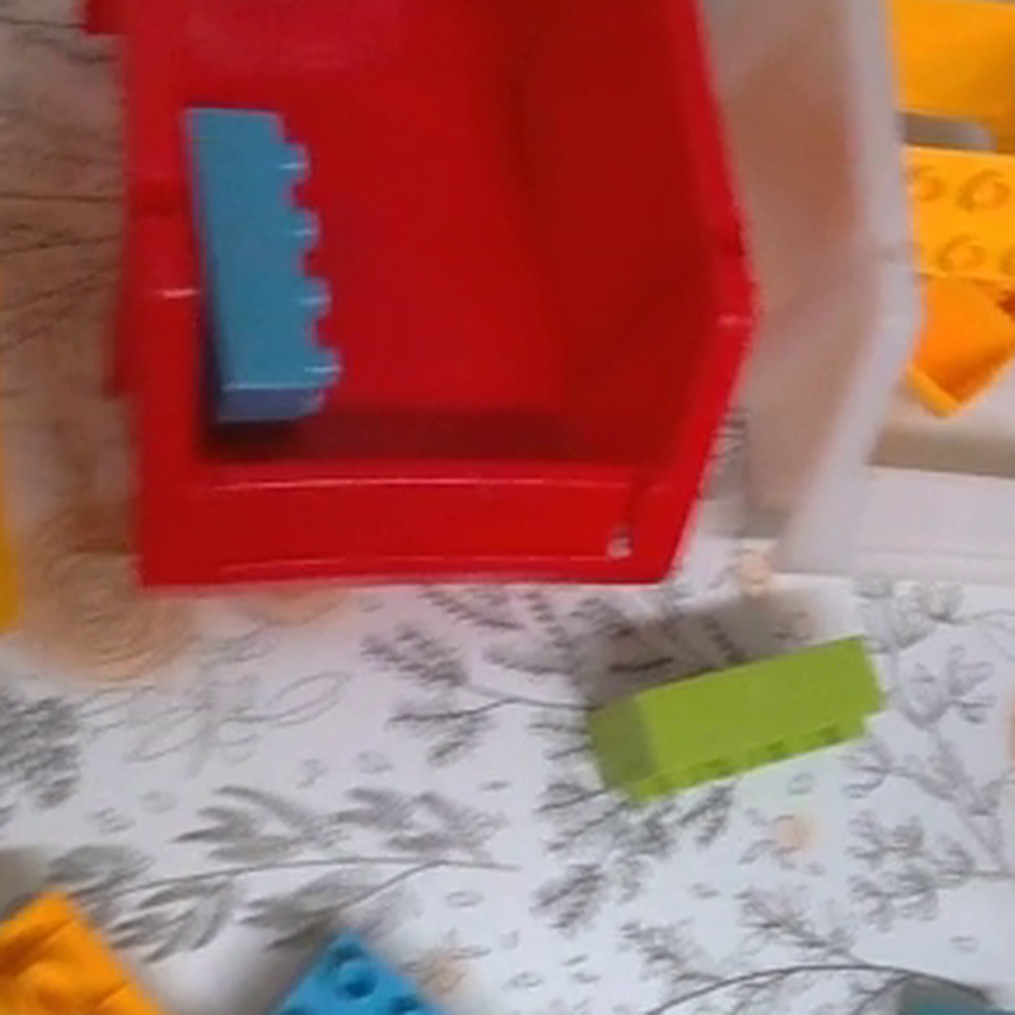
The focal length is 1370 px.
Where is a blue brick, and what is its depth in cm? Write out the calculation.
Position in the image: (260, 295)
Edge pixels: (247, 114), (279, 417)
Apparent size = sqrt((279 - 247)**2 + (417 - 114)**2) = 305 px
Real size ~ 6.6 cm
Distance = focal length * real size / apparent size = 1370 * 6.6 / 305 = 29.6 cm
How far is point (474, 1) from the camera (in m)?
0.349
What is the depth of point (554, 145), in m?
0.333
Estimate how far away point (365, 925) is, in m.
0.300
